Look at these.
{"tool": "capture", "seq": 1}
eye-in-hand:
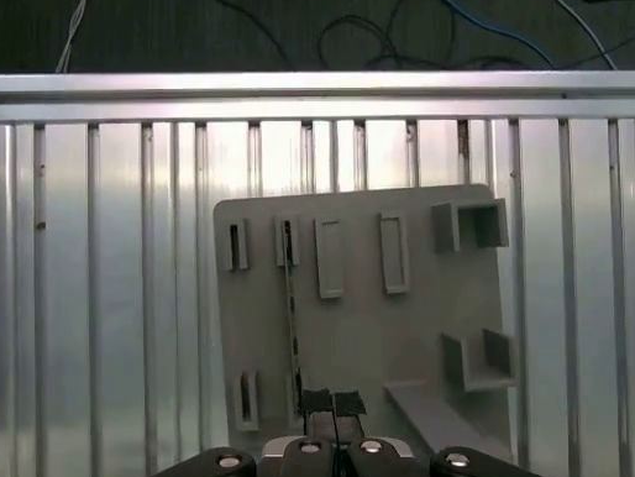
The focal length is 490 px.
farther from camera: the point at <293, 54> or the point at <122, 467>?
point at <293, 54>

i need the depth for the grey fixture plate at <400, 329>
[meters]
0.362

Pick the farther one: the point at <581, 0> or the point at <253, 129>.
point at <581, 0>

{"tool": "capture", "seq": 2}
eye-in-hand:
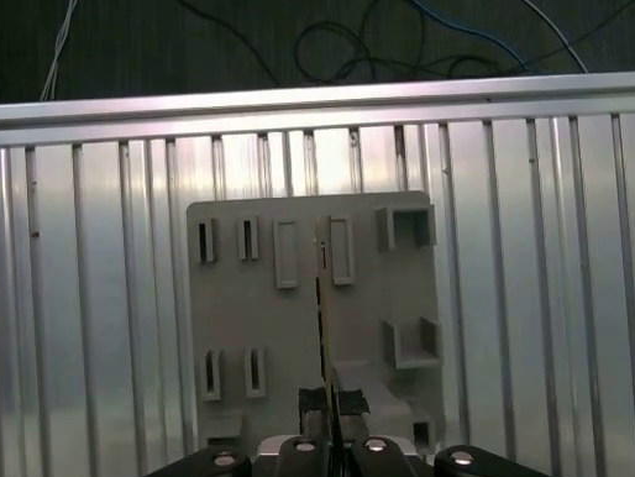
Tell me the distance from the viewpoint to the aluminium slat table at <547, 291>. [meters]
0.440

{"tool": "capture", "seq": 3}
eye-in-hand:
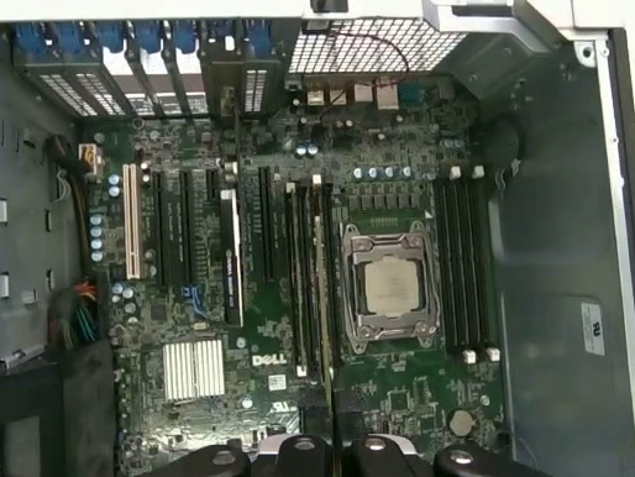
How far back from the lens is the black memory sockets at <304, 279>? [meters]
0.388

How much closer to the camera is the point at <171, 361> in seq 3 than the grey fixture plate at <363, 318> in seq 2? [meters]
0.056

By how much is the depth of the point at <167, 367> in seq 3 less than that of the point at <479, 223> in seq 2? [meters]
0.073

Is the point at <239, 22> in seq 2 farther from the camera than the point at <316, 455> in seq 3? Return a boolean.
true

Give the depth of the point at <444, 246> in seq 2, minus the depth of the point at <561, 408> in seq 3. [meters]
0.088

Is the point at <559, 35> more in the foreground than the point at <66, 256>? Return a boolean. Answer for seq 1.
false

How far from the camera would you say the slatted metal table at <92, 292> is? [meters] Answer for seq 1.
0.354

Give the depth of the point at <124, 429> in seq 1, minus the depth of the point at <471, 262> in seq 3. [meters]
-0.058

